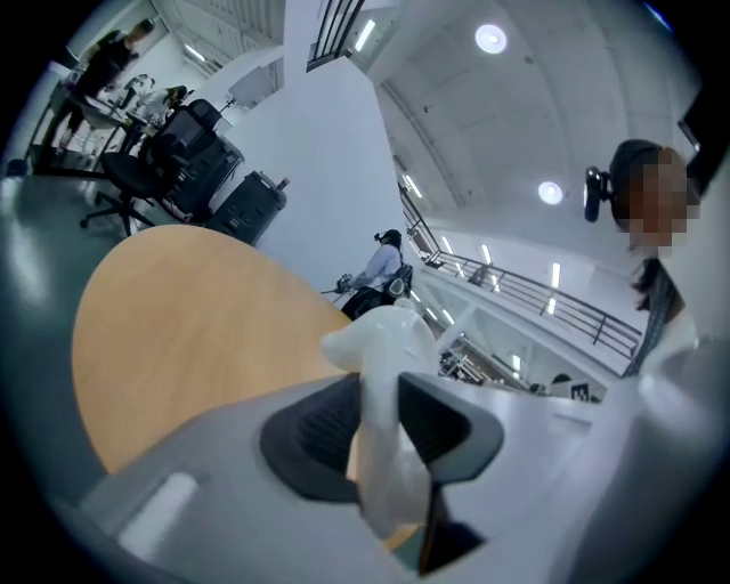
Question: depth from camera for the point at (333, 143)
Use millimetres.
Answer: 1983

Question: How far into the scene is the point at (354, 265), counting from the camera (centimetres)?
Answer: 288.2

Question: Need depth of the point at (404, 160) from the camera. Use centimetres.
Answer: 533.2

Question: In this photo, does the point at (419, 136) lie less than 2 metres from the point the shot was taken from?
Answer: No

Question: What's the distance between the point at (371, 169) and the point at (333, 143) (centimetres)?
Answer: 68.8

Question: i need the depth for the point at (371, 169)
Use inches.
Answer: 92.6

